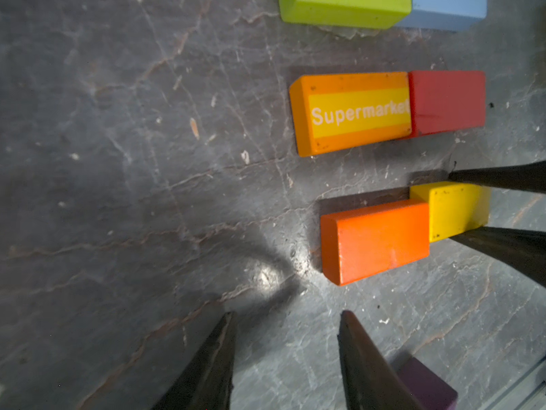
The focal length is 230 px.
The surface at (37,373) has a depth from the camera of 3 in.
From the camera's viewpoint, the farther of the surface at (425,261) and the surface at (76,287) is the surface at (425,261).
The depth of the surface at (526,75) is 6 in.
The distance between the lens and the surface at (33,61) is 3 in.
Relative to the camera, the surface at (97,308) sits at a depth of 3 in.
From the lens, the surface at (198,360) is about 3 in away.
